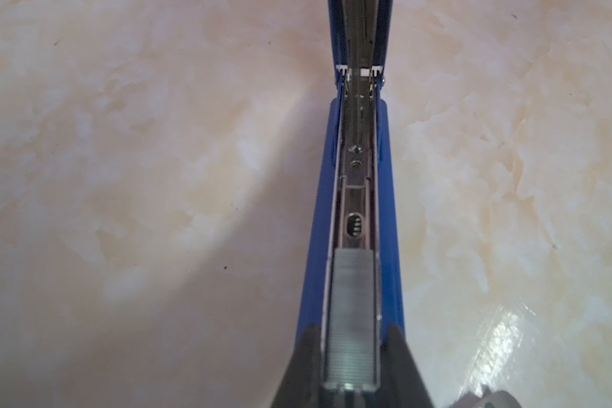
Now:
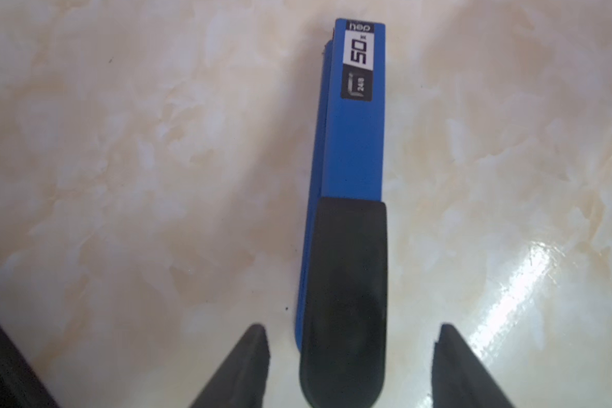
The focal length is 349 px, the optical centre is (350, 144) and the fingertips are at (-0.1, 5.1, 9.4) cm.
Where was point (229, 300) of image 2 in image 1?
[162, 262]
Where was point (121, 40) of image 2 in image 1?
[70, 27]
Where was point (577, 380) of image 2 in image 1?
[525, 322]
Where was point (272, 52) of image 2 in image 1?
[217, 39]
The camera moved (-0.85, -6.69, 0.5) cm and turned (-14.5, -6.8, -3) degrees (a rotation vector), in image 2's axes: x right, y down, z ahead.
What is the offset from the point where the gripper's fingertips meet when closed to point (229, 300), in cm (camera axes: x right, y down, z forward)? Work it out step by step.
In image 1: (162, 262)
Lens distortion: small
With the camera's turn undone = (162, 262) rotated by (14.5, 6.8, 3) degrees = (217, 158)
Shift in y = 158 - 300 = -142 px
Pixels from centre = 158 - 144 = 14 px
Depth = (focal length * move down - pixels from centre * move ahead) / shift = (349 * (-6.69) - 14 * 0.5) / (-142) = (-2334.81 - 7) / (-142) = -2341.81 / (-142) = 16.5 cm
Right of the camera: about -5.7 cm
Down from the camera: about 6.9 cm
From the fingertips = (right, down, depth) - fingertips = (-5.7, 6.9, 16.5) - (-0.1, 5.1, 9.4) = (-5.6, 1.8, 7.1) cm
Between the fingers? no
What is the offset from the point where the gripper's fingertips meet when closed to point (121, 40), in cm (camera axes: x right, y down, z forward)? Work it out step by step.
In image 1: (70, 27)
Lens distortion: small
With the camera's turn undone = (70, 27) rotated by (14.5, 6.8, 3) degrees = (111, -82)
Shift in y = -82 - 40 = -122 px
Pixels from centre = -82 - 144 = -226 px
Depth = (focal length * move down - pixels from centre * move ahead) / shift = (349 * (-6.69) - (-226) * 0.5) / (-122) = (-2334.81 - (-113)) / (-122) = -2221.81 / (-122) = 18.2 cm
Right of the camera: about -11.9 cm
Down from the camera: about -5.1 cm
From the fingertips = (right, down, depth) - fingertips = (-11.9, -5.1, 18.2) - (-0.1, 5.1, 9.4) = (-11.8, -10.2, 8.8) cm
Between the fingers? no
